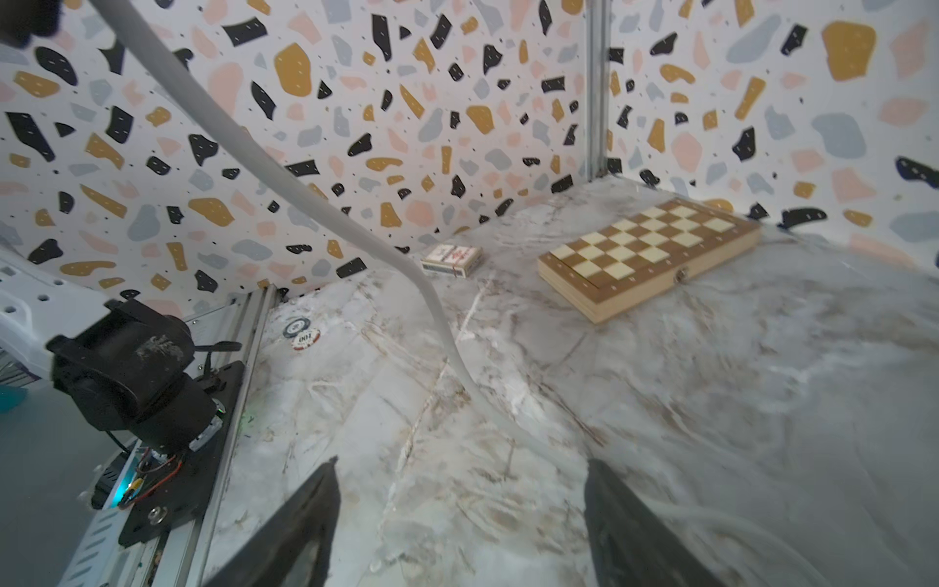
Need to know how long the chessboard at (657,247) is before moving on. Answer in a sentence.
Answer:
That's around 24.5 centimeters.
Find the distance between the chessboard at (657,247) and the camera. Tell me briefly.
Answer:
About 40.5 centimeters.
